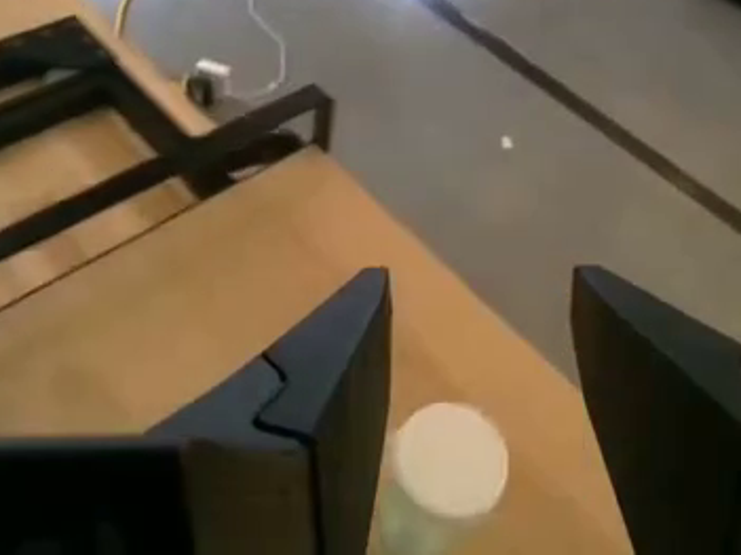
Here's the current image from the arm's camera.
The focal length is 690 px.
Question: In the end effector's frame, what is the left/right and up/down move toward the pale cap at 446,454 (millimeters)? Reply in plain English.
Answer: The sideways and vertical offset from the gripper's axis to the pale cap at 446,454 is 7mm to the left and 59mm down.

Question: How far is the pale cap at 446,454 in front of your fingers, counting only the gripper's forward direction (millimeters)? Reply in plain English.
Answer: The pale cap at 446,454 lies ahead of the gripper tips, along the gripper axis, by 28mm.

